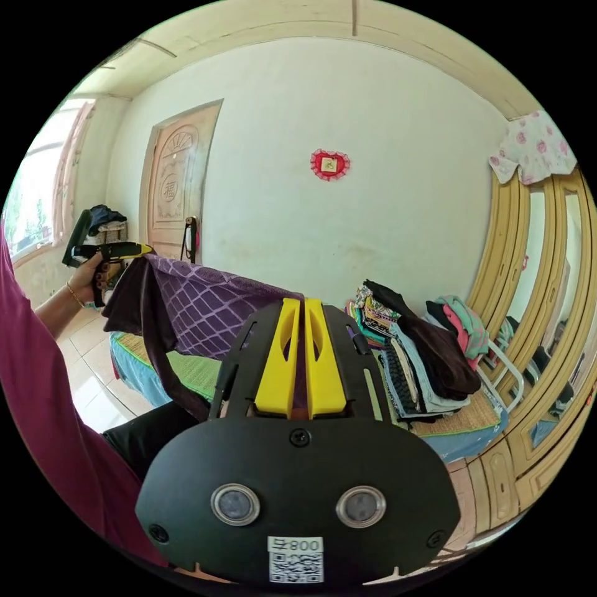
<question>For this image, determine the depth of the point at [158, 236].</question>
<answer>153.0 centimeters</answer>
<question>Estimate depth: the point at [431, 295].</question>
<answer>124.8 centimeters</answer>
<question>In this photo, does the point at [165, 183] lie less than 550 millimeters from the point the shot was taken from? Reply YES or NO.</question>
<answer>NO</answer>
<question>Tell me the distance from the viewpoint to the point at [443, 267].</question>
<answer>115.5 centimeters</answer>
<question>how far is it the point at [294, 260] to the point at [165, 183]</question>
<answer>171.2 centimeters</answer>
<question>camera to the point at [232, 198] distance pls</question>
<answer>126.0 centimeters</answer>
